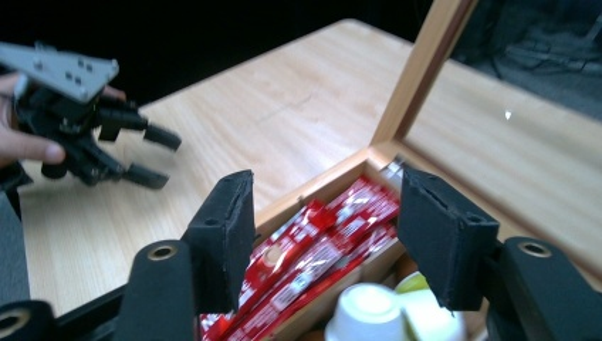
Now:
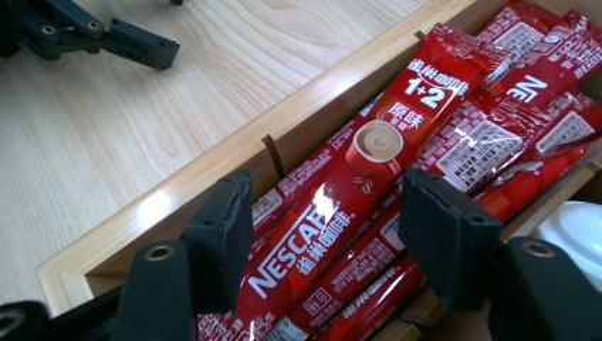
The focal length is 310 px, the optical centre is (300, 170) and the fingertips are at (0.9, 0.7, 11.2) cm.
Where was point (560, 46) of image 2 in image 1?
[374, 203]
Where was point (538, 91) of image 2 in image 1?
[359, 227]
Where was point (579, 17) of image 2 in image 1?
[386, 189]
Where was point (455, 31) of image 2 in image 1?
[318, 201]
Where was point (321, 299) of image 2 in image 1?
[239, 335]
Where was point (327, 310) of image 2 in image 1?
out of view
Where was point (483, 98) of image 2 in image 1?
[331, 232]
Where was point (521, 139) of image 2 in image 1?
[340, 255]
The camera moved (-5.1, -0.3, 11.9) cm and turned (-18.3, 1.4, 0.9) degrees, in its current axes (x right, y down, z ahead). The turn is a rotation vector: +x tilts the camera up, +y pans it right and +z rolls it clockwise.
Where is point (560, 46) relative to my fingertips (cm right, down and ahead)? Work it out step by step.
Match in image 1: (374, 203)
Lens distortion: small
With the camera's turn undone = (374, 203) rotated by (18.3, -1.4, -0.9) degrees = (367, 102)
Parallax in x = 367 - 560 = -193 px
Pixels from centre = 367 - 300 = 67 px
Depth = (focal length * move right - pixels from centre * move ahead) / parallax = (310 * (-5.1) - 67 * 11.9) / (-193) = (-1581 - 797.3) / (-193) = -2378.3 / (-193) = 12.3 cm
Right of the camera = (x - centre x) * depth / focal length = (560 - 300) * 12.3 / 310 = 10.3 cm
Down from the camera = (y - centre y) * depth / focal length = (46 - 170) * 12.3 / 310 = -4.9 cm
From the fingertips = (right, down, depth) - fingertips = (10.3, -4.9, 12.3) - (0.9, 0.7, 11.2) = (9.4, -5.6, 1.1) cm
If I closed now, would that point be between the fingertips? no
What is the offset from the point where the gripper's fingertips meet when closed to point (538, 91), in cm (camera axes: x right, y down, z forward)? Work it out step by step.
Match in image 1: (359, 227)
Lens distortion: small
With the camera's turn undone = (359, 227) rotated by (18.3, -1.4, -0.9) degrees = (351, 126)
Parallax in x = 351 - 538 = -187 px
Pixels from centre = 351 - 300 = 51 px
Depth = (focal length * move right - pixels from centre * move ahead) / parallax = (310 * (-5.1) - 51 * 11.9) / (-187) = (-1581 - 606.9) / (-187) = -2187.9 / (-187) = 11.7 cm
Right of the camera = (x - centre x) * depth / focal length = (538 - 300) * 11.7 / 310 = 9.0 cm
Down from the camera = (y - centre y) * depth / focal length = (91 - 170) * 11.7 / 310 = -3.0 cm
From the fingertips = (right, down, depth) - fingertips = (9.0, -3.0, 11.7) - (0.9, 0.7, 11.2) = (8.1, -3.7, 0.5) cm
If I closed now, would that point be between the fingertips? no
